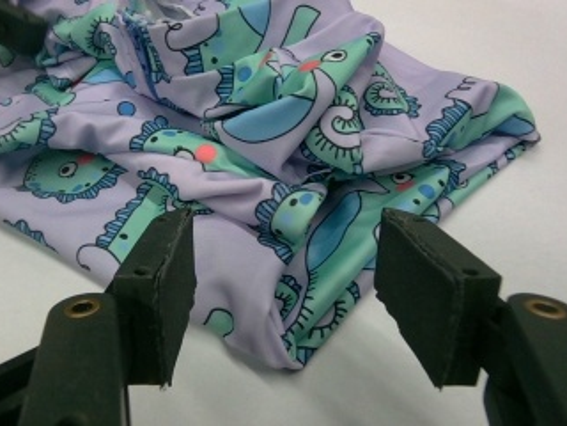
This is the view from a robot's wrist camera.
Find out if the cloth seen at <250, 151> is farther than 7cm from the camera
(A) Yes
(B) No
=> (A) Yes
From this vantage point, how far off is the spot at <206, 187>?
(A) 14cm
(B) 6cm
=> (A) 14cm
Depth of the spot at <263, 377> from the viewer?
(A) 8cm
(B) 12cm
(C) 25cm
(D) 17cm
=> (B) 12cm
